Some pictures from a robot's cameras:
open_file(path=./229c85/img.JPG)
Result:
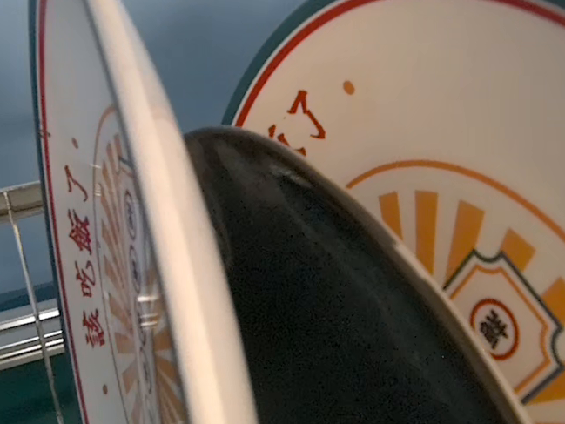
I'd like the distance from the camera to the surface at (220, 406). 3 inches from the camera.
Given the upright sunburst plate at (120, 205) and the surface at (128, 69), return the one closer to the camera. That would be the surface at (128, 69).
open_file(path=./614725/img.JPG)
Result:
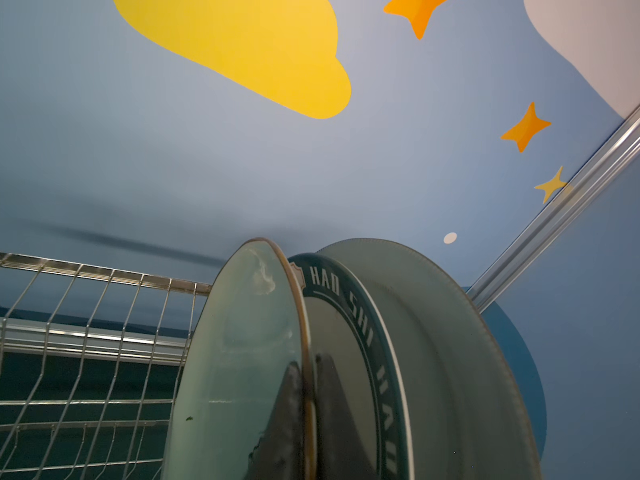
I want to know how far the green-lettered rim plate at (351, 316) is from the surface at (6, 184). Roughly 17 inches.
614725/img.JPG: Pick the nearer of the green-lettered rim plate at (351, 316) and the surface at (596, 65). The green-lettered rim plate at (351, 316) is closer to the camera.
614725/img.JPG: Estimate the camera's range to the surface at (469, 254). Estimated at 22 inches.
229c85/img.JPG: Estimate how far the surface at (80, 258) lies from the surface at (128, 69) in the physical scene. 4 inches or so.
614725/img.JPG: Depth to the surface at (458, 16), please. Looks like 12 inches.
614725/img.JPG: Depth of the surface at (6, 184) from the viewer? About 11 inches.
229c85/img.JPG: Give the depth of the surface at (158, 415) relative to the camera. Roughly 6 inches.
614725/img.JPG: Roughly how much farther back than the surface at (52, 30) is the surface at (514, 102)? Roughly 6 inches.
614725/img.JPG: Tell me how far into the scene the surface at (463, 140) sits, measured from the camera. Estimated at 16 inches.
